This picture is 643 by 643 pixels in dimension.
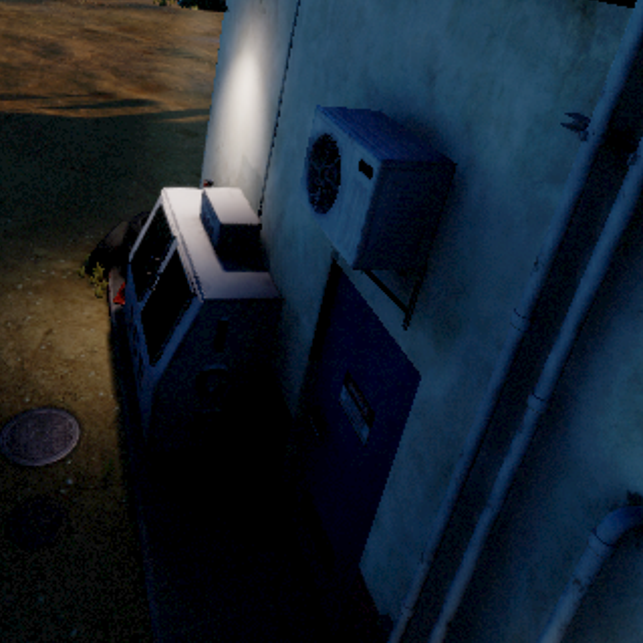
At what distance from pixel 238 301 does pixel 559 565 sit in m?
2.80

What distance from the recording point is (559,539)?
2592mm

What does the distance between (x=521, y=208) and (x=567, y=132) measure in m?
0.35

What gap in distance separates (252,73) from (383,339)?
120 inches

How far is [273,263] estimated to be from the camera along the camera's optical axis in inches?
204

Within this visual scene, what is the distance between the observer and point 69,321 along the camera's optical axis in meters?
6.70

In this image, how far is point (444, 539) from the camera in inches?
128

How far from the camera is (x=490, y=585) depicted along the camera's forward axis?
2.97 meters

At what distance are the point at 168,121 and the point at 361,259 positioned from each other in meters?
11.4

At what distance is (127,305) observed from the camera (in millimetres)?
6497

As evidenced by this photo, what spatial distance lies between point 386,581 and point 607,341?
80.0 inches

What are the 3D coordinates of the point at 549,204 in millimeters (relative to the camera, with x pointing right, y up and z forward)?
(827, 446, 2469)

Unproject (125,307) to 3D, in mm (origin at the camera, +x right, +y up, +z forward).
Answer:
(-2057, 155, 6644)

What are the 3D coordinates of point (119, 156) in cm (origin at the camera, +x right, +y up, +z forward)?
(-365, 298, 1103)

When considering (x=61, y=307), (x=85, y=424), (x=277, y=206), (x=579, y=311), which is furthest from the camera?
(x=61, y=307)

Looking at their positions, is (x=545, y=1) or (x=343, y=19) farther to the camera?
(x=343, y=19)

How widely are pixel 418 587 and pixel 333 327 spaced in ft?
5.35

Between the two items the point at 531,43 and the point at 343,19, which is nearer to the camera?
the point at 531,43

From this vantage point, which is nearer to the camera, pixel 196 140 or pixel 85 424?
pixel 85 424

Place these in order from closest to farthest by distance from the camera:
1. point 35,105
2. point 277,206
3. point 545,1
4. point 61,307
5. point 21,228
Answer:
point 545,1 → point 277,206 → point 61,307 → point 21,228 → point 35,105

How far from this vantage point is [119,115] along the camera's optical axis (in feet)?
42.3

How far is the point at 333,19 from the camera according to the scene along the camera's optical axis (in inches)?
157

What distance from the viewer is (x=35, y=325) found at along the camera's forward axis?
257 inches
